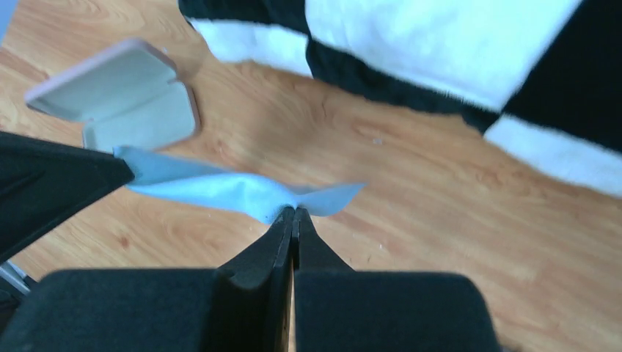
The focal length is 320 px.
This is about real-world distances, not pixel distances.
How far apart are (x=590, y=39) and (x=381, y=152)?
0.189 m

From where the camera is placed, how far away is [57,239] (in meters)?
0.421

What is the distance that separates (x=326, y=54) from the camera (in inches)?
9.51

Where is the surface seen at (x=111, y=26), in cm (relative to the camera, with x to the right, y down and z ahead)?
(-26.7, -20.1, 42.3)

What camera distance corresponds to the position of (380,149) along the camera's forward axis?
321mm

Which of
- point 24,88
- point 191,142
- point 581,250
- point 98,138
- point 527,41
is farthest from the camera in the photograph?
point 24,88

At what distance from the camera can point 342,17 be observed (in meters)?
0.203

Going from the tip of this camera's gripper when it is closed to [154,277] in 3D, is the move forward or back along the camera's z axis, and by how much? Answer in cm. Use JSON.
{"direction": "back", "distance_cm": 11.6}

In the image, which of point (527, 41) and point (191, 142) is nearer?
point (527, 41)

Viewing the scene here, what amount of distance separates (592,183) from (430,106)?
0.113 m

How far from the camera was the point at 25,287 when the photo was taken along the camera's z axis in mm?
423

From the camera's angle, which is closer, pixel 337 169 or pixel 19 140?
pixel 19 140

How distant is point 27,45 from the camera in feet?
1.509

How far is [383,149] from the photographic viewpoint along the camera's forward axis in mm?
320

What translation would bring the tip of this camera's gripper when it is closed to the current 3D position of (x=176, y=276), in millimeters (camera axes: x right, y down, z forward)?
(-8, -9, -116)

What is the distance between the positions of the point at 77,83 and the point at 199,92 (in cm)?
12.4

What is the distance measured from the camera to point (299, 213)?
133 mm

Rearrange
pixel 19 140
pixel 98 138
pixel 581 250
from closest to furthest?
pixel 19 140, pixel 581 250, pixel 98 138

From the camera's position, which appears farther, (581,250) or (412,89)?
(581,250)

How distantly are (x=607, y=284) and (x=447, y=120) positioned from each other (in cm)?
19.1

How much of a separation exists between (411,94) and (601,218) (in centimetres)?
20.8

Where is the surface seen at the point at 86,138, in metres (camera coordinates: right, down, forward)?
(-0.290, -0.047, 0.409)

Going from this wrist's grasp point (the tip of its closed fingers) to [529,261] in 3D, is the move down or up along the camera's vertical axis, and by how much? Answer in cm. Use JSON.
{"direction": "down", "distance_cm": 5.9}

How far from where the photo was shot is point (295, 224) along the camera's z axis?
0.118 metres

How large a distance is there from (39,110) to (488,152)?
48.4 centimetres

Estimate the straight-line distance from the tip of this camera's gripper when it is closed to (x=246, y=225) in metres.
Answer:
0.216

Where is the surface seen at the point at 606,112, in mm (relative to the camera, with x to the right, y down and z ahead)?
(153, -32, 161)
